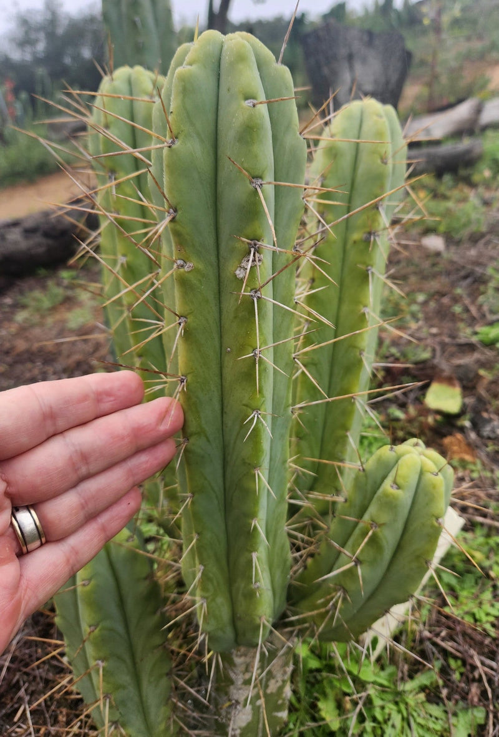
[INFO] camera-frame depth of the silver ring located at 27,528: 0.260 m
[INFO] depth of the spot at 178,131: 0.221 m
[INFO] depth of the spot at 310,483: 0.360 m
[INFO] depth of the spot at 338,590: 0.293 m
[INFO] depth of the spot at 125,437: 0.265 m
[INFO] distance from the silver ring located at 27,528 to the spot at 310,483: 0.163 m
